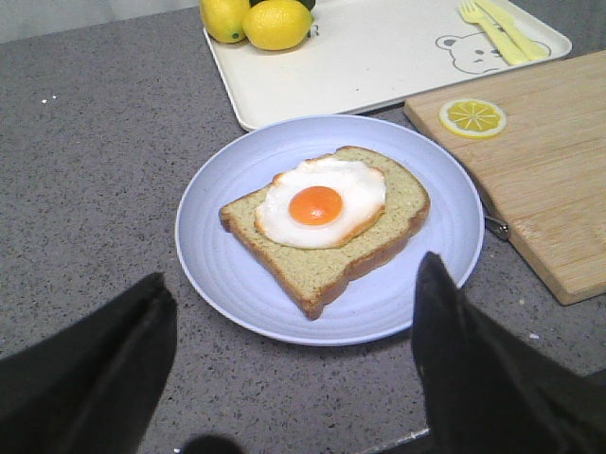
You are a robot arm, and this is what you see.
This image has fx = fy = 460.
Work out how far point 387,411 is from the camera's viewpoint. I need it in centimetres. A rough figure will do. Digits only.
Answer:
27
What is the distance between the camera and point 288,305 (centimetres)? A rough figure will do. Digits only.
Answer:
32
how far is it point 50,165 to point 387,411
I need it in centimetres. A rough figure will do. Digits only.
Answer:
38
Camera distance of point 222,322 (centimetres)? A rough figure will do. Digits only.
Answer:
32
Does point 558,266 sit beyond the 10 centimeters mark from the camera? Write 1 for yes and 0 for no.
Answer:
1
